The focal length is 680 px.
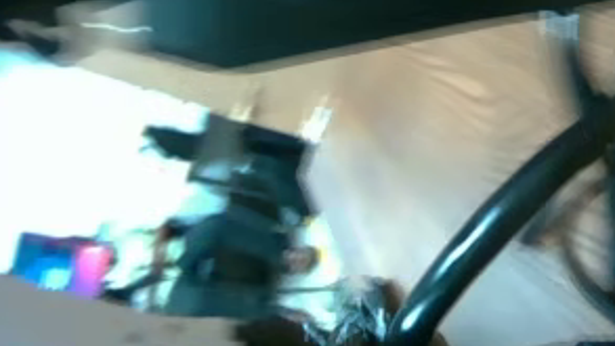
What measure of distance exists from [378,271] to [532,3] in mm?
597

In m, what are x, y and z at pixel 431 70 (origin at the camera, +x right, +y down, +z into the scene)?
(0.125, -0.103, 0.667)

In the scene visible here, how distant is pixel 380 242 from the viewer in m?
0.689

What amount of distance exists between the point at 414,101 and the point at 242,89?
0.356 meters

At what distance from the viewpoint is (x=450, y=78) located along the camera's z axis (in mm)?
622

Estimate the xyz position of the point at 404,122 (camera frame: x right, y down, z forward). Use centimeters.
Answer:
(10.3, -5.3, 70.9)

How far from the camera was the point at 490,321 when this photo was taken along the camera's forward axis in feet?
1.522

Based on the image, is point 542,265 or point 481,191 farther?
point 481,191

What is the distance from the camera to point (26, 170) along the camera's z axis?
11.288 ft

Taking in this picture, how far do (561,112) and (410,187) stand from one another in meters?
0.232

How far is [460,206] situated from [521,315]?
13.0 centimetres

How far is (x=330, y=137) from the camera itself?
3.158ft

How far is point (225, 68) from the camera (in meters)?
0.100

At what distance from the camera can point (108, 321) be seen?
40.0 cm

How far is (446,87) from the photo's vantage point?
624 mm

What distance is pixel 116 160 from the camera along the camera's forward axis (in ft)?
11.363

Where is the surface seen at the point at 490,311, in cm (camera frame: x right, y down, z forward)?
(12.7, 9.6, 46.7)

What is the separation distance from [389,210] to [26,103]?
2975 mm

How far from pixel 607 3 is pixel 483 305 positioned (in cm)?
40.9
